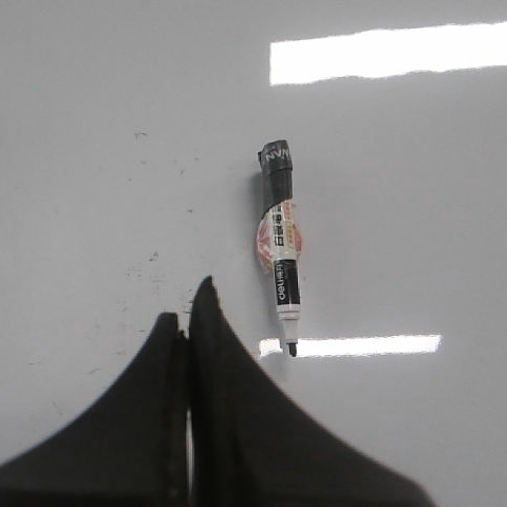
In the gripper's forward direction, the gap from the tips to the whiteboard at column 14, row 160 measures 27.9 centimeters.
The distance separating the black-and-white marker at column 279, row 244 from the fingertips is 21.9 centimeters.
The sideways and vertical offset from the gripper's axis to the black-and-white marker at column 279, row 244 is 5.8 centimeters to the right and 5.0 centimeters down.
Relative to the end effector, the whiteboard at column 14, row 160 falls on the left.
